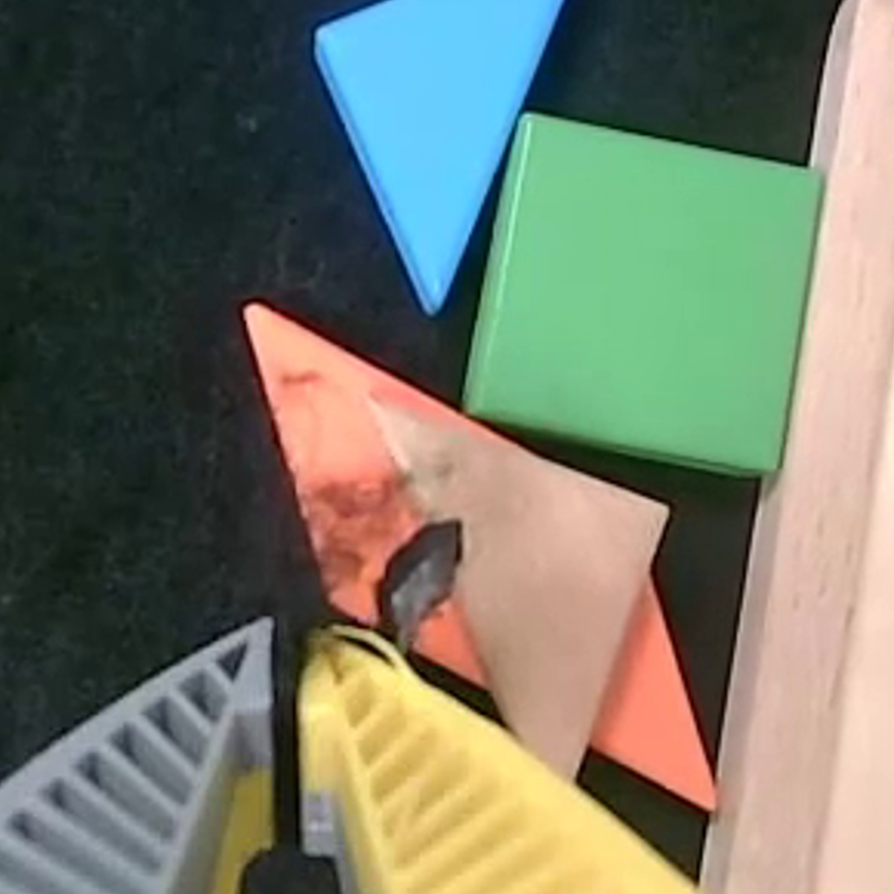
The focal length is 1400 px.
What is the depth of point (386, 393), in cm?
14.7
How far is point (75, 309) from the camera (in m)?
0.157
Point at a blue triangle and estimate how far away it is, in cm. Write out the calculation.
Position in the image: (442, 72)
Edge pixels: (314, 41), (512, 119)
Span in pixels = √((512 - 314)² + (119 - 41)²) = 213 px
Actual span ≈ 2.4 cm
Depth = focal length × actual span / span in pixels = 1400 × 2.4 / 213 = 15.8 cm
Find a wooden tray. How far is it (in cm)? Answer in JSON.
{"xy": [796, 504], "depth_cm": 15.5}
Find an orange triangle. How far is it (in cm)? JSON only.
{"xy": [473, 578], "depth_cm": 14.4}
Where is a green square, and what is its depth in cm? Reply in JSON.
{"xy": [642, 291], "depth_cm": 15.4}
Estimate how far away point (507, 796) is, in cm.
10.9
